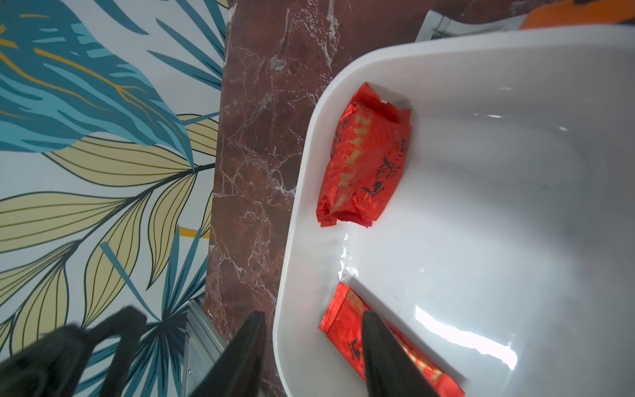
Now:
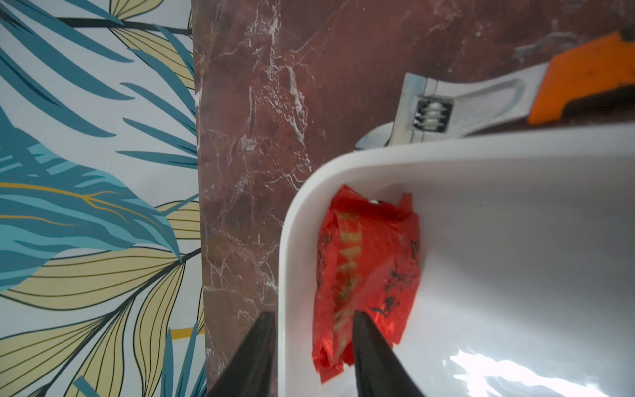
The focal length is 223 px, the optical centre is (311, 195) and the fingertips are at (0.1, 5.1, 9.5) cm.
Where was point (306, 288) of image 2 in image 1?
[320, 165]
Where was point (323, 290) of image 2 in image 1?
[335, 159]
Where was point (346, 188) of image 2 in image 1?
[367, 85]
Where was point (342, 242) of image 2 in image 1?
[356, 123]
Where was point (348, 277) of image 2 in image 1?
[356, 150]
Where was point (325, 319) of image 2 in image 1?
[333, 179]
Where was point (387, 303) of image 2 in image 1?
[375, 187]
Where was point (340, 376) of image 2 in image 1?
[333, 228]
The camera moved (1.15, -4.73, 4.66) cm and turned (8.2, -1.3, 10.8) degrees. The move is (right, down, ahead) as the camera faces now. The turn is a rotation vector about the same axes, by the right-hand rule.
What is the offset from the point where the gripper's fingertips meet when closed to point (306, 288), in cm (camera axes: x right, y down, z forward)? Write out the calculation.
Match in image 1: (320, 165)
Lens distortion: small, but non-square pixels can throw off triangulation
Depth: about 12.0 cm
Right of the camera: about -0.3 cm
Down from the camera: about 4.7 cm
From the fingertips = (right, down, depth) - fingertips = (-0.3, 4.7, 12.0) - (0.1, 5.1, 9.5) = (-0.4, -0.4, 2.5) cm
Between the fingers? no
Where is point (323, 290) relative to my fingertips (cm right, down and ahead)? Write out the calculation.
Match in image 1: (335, 159)
Lens distortion: small, but non-square pixels can throw off triangulation
Depth: about 10.9 cm
Right of the camera: about 0.6 cm
Down from the camera: about 4.4 cm
From the fingertips = (right, down, depth) - fingertips = (0.6, 4.4, 10.9) - (0.1, 5.1, 9.5) = (0.5, -0.7, 1.4) cm
Between the fingers? no
